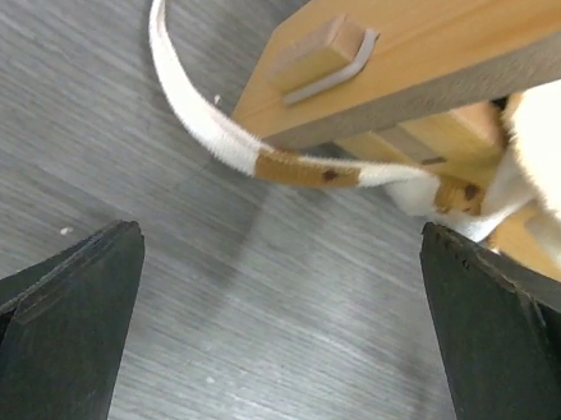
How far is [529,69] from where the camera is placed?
73 millimetres

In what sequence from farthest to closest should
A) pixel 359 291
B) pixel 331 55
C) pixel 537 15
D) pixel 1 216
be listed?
pixel 359 291
pixel 1 216
pixel 331 55
pixel 537 15

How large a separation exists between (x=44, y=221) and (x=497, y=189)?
5.46 inches

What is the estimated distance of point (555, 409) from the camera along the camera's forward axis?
0.077m

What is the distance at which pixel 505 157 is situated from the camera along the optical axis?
0.399ft

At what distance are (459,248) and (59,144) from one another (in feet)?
0.426

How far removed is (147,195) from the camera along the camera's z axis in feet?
0.593

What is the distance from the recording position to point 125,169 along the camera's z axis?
0.177 m

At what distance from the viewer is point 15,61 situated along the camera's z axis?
0.162 meters

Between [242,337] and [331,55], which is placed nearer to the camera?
[331,55]

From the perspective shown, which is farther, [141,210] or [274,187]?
[274,187]

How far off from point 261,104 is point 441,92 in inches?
3.47

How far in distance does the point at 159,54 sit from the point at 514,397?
0.498 ft

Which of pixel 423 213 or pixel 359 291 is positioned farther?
pixel 359 291

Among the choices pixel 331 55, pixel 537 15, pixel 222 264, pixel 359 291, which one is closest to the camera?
pixel 537 15

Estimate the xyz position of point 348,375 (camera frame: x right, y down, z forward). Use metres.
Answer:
(0.029, 0.070, 0.216)

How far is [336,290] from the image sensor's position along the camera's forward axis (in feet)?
0.704

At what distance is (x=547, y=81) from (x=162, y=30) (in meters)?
0.144

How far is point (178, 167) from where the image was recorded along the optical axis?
7.31 inches

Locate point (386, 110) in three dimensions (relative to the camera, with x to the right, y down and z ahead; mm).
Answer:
(22, -21, 102)

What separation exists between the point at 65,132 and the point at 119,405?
0.310ft

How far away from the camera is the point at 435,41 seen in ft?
0.299

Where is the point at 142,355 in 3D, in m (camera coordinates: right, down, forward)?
(-0.048, 0.050, 0.179)
